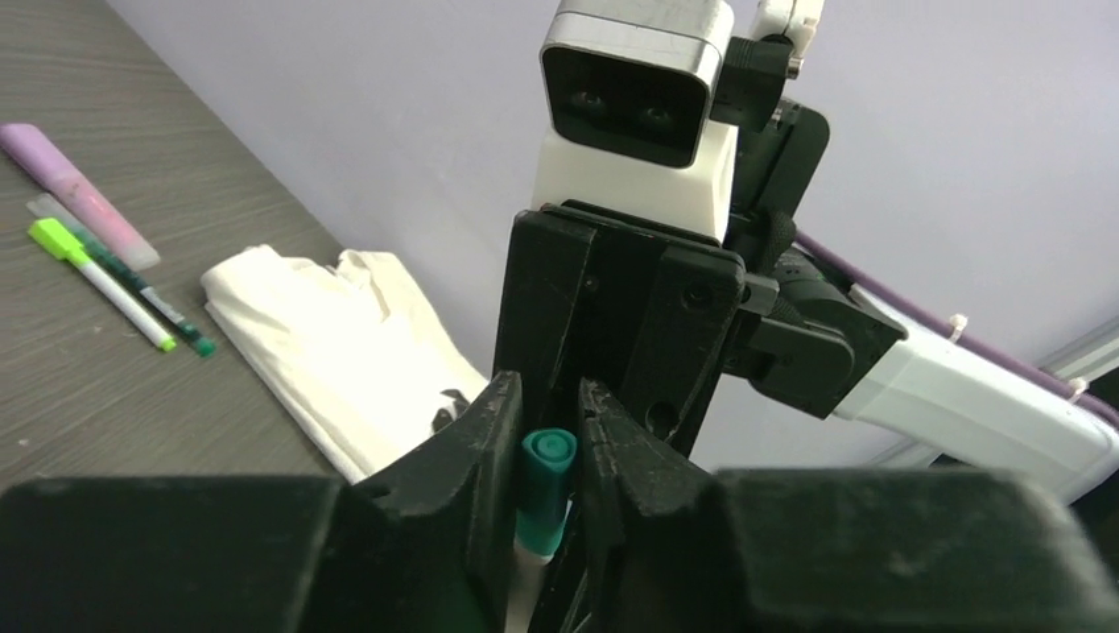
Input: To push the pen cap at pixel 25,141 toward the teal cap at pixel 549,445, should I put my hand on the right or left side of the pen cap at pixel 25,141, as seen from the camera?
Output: left
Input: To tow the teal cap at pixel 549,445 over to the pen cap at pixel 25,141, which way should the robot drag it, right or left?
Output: left
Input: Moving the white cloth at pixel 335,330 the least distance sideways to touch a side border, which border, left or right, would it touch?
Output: left
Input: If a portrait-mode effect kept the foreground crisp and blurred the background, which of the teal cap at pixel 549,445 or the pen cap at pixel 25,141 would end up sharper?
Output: the teal cap
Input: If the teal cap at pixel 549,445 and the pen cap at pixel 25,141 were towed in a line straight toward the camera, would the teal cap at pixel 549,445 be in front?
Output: yes
